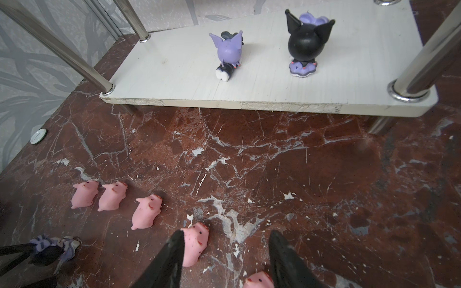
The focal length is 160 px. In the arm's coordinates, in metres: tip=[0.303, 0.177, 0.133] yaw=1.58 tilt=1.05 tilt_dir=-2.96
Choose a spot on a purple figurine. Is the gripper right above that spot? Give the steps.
Purple figurine: pixel (229, 46)
Going straight down, the gripper lands at: (255, 246)
Error right in the picture ≈ -0.001 m
Error up in the picture ≈ 0.220 m
Picture right, in the arm's axes = (cos(yaw), sin(yaw)) = (cos(1.58), sin(1.58)) = (-0.009, 1.000)
Picture up, in the arm's axes = (-sin(yaw), cos(yaw)) = (-1.000, -0.009)
Move = error right × picture right + error up × picture up = -0.001 × (-0.009, 1.000) + 0.220 × (-1.000, -0.009) = (-0.220, -0.003) m
Target = tip + move = (0.303, 0.177) + (-0.220, -0.003) = (0.083, 0.174) m
Distance to move = √((-0.220)² + (-0.003)²) = 0.220 m
Lined up (within 0.02 m)? 0.220 ≥ 0.02, so no
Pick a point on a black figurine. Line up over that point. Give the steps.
Black figurine: pixel (309, 29)
Going straight down, the gripper lands at: (255, 246)
Error right in the picture ≈ 0.089 m
Error up in the picture ≈ 0.174 m
Picture right, in the arm's axes = (cos(yaw), sin(yaw)) = (cos(1.58), sin(1.58)) = (-0.009, 1.000)
Picture up, in the arm's axes = (-sin(yaw), cos(yaw)) = (-1.000, -0.009)
Move = error right × picture right + error up × picture up = 0.089 × (-0.009, 1.000) + 0.174 × (-1.000, -0.009) = (-0.175, 0.087) m
Target = tip + move = (0.303, 0.177) + (-0.175, 0.087) = (0.128, 0.264) m
Distance to move = √((-0.175)² + 0.087²) = 0.195 m
Lined up already (within 0.02 m)? 0.195 ≥ 0.02, so no
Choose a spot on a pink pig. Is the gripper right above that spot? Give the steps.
Pink pig: pixel (148, 210)
Going straight down, the gripper lands at: (255, 246)
Error right in the picture ≈ -0.146 m
Error up in the picture ≈ 0.040 m
Picture right, in the arm's axes = (cos(yaw), sin(yaw)) = (cos(1.58), sin(1.58)) = (-0.009, 1.000)
Picture up, in the arm's axes = (-sin(yaw), cos(yaw)) = (-1.000, -0.009)
Move = error right × picture right + error up × picture up = -0.146 × (-0.009, 1.000) + 0.040 × (-1.000, -0.009) = (-0.039, -0.146) m
Target = tip + move = (0.303, 0.177) + (-0.039, -0.146) = (0.264, 0.031) m
Distance to move = √((-0.039)² + (-0.146)²) = 0.151 m
Lined up (within 0.02 m)? 0.151 ≥ 0.02, so no
